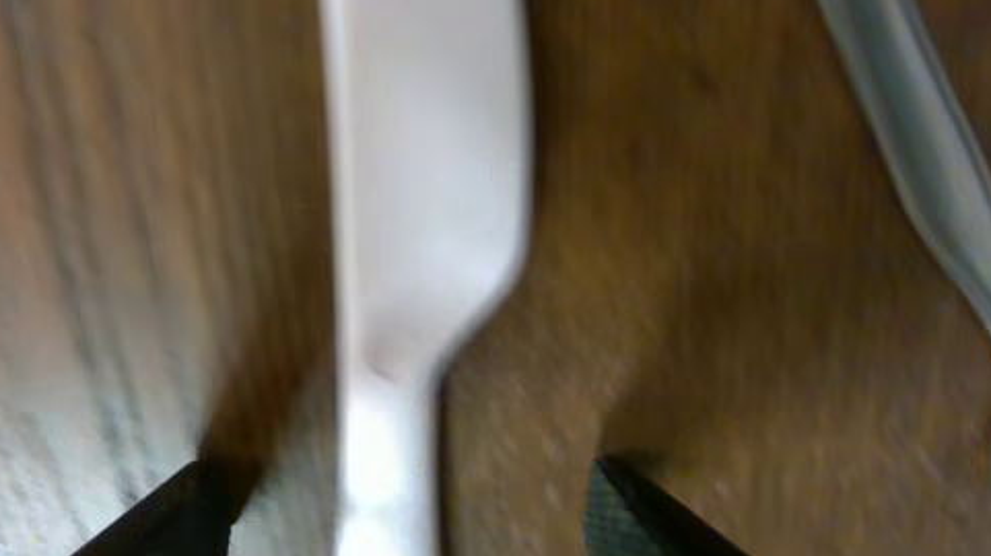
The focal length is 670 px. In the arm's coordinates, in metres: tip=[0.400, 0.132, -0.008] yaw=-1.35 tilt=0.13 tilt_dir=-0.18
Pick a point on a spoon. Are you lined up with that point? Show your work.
Spoon: at (897, 77)
Spot straight below the gripper: (404, 481)
Offset right in the image ≈ 0.058 m
Offset up in the image ≈ 0.058 m
Image right, in the arm's axes = (cos(yaw), sin(yaw)) = (cos(-1.35), sin(-1.35)) = (0.219, -0.976)
Image up, in the arm's axes = (-sin(yaw), cos(yaw)) = (0.976, 0.219)
Move = offset right × image right + offset up × image up = 0.058 × (0.219, -0.976) + 0.058 × (0.976, 0.219) = (0.069, -0.044) m
Goal = tip + move = (0.400, 0.132) + (0.069, -0.044) = (0.469, 0.088) m
Length of the move = √(0.069² + (-0.044)²) = 0.082 m
Lined up (within 0.02 m)? 0.082 ≥ 0.02, so no
